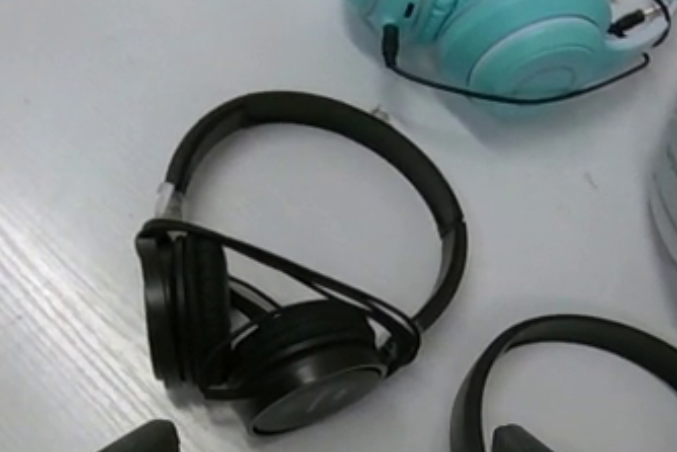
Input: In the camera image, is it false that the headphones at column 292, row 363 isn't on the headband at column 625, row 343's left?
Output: Yes.
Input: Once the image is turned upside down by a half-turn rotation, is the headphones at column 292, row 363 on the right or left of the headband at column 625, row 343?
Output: Right.
